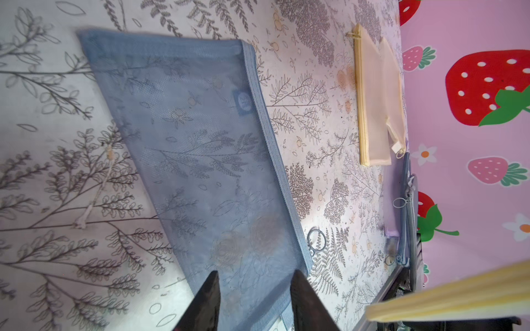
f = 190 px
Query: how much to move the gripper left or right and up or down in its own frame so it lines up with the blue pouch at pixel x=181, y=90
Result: 5.4 cm left, then 7.7 cm up
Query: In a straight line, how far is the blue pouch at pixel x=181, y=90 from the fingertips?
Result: 12.2 cm
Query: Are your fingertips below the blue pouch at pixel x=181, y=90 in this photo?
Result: yes
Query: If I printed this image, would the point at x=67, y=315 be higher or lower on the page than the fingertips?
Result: lower
